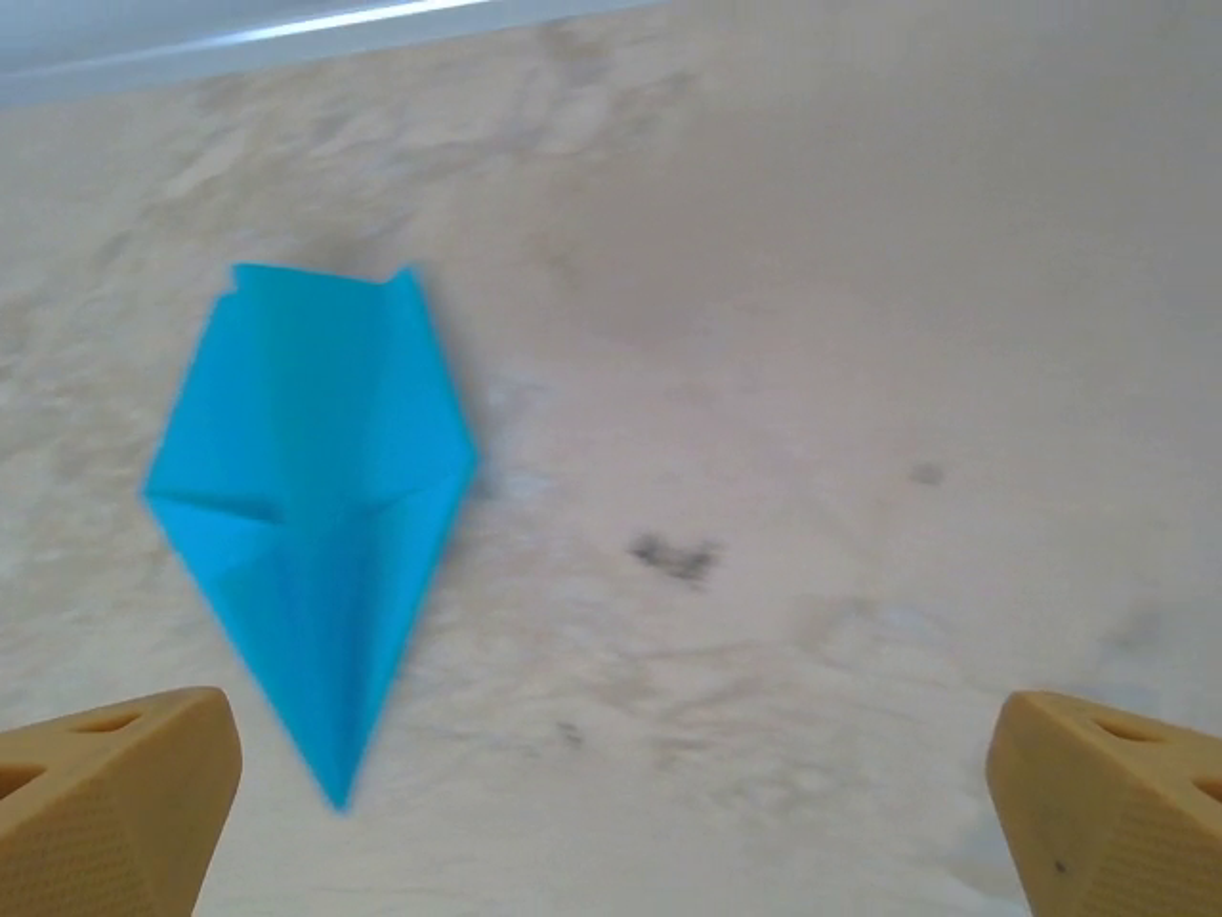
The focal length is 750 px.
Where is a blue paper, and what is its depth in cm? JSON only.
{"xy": [312, 472], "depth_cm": 28.1}
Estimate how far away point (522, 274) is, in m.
0.33
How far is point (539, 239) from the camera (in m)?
0.33
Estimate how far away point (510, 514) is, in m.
0.29
